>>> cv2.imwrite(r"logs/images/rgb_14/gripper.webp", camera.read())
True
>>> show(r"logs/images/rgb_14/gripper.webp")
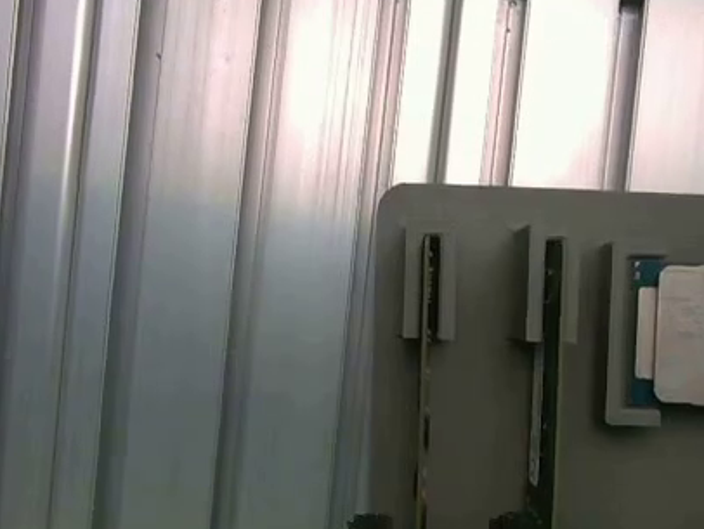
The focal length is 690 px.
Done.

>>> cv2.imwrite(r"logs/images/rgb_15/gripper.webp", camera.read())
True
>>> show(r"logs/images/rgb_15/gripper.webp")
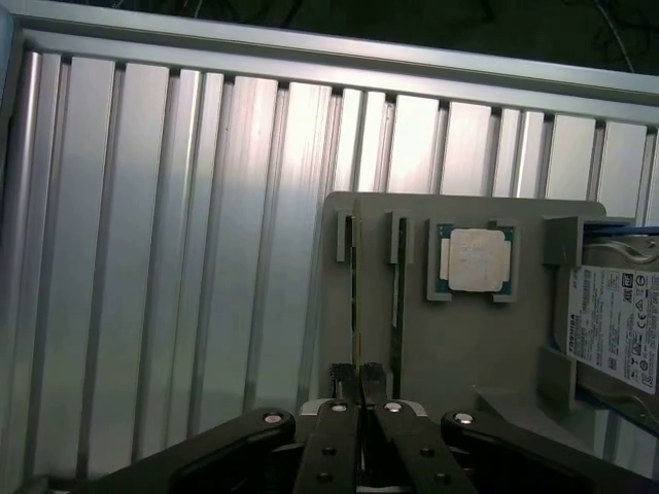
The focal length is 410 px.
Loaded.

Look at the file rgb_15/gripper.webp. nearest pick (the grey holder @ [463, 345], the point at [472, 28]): grey holder @ [463, 345]
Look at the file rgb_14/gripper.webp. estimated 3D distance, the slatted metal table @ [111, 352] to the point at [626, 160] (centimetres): 18.4
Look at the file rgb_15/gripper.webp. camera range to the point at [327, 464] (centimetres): 7.9
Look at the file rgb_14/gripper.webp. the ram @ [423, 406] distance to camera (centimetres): 20.3
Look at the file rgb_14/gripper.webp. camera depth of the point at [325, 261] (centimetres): 22.9
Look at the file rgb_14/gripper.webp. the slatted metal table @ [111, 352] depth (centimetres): 23.1
